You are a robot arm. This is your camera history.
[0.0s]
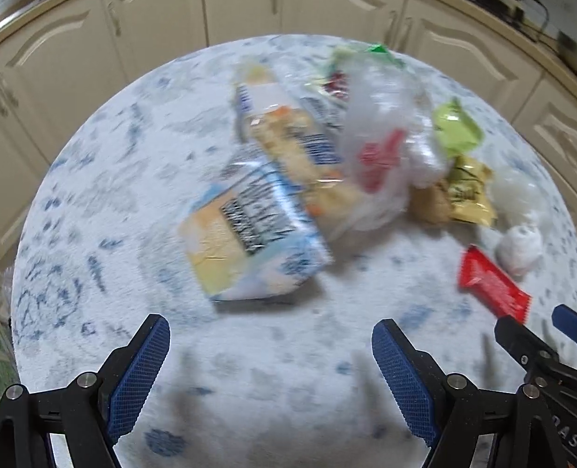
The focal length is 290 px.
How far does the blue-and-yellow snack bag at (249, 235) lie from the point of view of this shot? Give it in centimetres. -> approx. 14.1 cm
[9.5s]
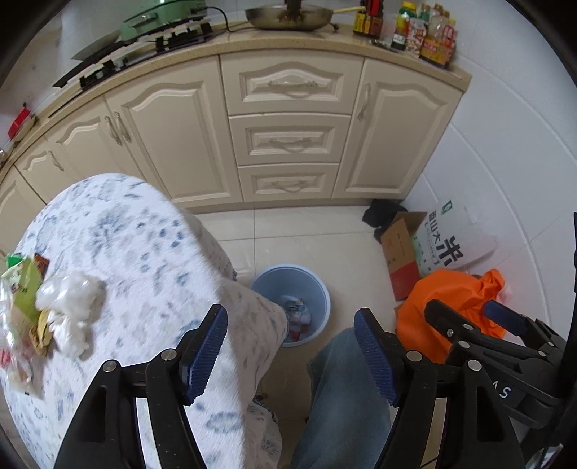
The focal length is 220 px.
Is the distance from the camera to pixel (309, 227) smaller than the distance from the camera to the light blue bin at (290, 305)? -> no
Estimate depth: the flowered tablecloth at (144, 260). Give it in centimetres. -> approx. 18.0 cm
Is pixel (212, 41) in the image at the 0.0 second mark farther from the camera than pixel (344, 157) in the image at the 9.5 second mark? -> yes
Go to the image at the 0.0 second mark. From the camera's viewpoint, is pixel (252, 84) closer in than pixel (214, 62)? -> yes
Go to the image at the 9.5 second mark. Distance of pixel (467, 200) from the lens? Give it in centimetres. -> approx. 50.0 cm
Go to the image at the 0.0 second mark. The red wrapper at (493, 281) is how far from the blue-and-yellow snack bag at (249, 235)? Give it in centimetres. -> approx. 17.5 cm
